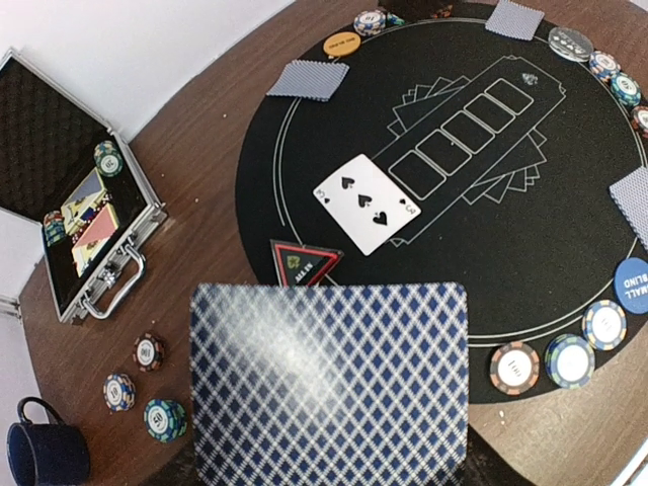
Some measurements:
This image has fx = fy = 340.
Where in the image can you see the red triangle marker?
x=304, y=263
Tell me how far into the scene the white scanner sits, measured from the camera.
I can't find the white scanner in this picture.
